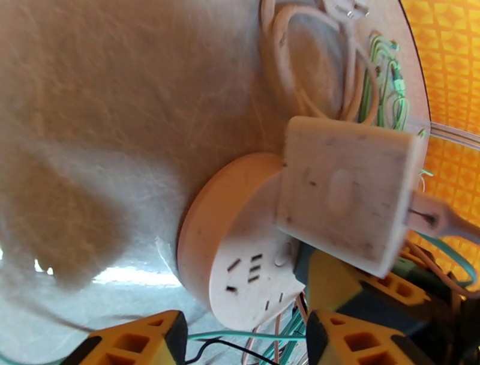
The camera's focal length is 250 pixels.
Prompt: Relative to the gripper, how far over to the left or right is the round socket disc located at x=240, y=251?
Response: Left by 0.3 cm

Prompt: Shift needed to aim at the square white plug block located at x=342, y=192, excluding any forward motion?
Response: Right by 3.5 cm, up by 4.3 cm

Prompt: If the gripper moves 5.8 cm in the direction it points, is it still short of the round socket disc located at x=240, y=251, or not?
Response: No

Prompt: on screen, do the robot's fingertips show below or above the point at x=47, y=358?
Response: Above

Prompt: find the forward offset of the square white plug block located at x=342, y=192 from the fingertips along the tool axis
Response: 2.2 cm

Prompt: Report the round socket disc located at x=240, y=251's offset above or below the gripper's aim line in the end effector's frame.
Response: Up by 1.2 cm

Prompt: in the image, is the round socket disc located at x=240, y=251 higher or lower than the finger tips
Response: Higher

